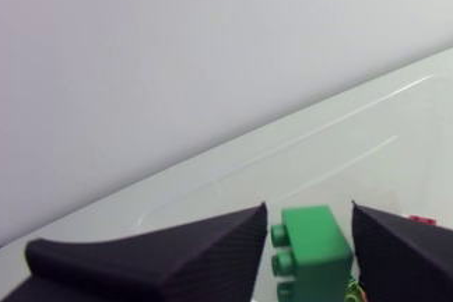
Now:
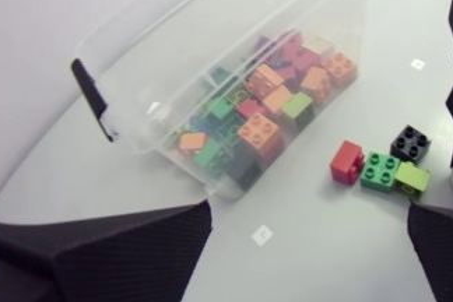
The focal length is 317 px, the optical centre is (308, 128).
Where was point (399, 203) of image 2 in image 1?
out of view
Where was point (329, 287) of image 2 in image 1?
out of view
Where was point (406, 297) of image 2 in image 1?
out of view
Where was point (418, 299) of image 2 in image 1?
out of view
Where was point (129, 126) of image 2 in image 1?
out of view
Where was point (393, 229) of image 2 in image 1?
out of view
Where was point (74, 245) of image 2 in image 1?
on the gripper
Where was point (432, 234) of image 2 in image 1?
on the gripper
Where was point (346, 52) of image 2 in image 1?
out of view
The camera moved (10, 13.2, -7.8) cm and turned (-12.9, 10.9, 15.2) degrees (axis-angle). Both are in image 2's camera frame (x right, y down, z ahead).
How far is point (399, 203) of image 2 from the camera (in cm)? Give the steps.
In image 1: out of view, so can't triangulate
Estimated depth ≈ 29.8 cm
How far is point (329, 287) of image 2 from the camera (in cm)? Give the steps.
In image 1: out of view, so can't triangulate
Estimated depth ≈ 26.5 cm
